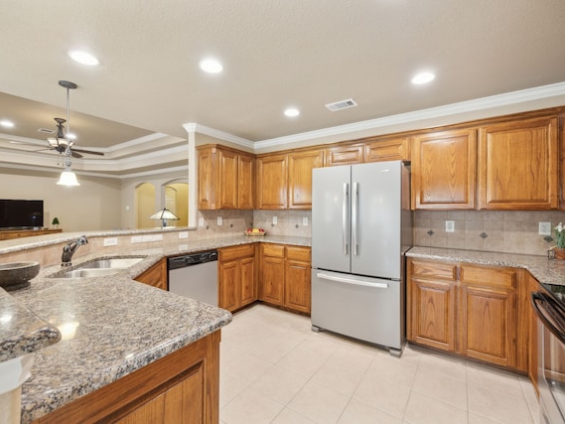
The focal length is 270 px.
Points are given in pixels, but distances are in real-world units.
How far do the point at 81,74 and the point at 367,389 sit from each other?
134 inches

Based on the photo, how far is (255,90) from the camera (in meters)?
2.56

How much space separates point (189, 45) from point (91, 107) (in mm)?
1817

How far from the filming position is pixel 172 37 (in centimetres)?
176

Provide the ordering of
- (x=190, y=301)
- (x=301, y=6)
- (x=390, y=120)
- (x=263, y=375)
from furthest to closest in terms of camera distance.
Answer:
(x=390, y=120)
(x=263, y=375)
(x=301, y=6)
(x=190, y=301)

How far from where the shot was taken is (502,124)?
2449mm

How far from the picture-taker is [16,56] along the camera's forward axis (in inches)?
76.4

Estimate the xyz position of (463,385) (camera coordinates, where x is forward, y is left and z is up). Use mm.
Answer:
(2094, -1398, -1345)

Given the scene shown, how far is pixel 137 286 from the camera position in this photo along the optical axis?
1.40 metres

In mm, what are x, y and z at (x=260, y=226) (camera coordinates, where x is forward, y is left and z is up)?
(4497, 368, -248)

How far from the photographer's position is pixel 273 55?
77.2 inches

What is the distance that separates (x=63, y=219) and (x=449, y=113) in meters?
8.68

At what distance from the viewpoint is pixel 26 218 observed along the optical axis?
624 cm

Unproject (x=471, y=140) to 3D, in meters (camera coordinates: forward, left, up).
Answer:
(2.57, -1.79, 0.68)

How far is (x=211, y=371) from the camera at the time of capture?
980 mm

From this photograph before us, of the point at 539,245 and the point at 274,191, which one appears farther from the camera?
the point at 274,191

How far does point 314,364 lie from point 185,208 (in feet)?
27.4

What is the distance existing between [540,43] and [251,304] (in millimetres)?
3778

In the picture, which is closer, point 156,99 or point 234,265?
point 156,99

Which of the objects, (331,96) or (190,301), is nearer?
(190,301)

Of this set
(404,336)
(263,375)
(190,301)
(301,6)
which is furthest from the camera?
(404,336)

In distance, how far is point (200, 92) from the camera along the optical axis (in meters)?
2.60

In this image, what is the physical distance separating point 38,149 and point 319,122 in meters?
5.81
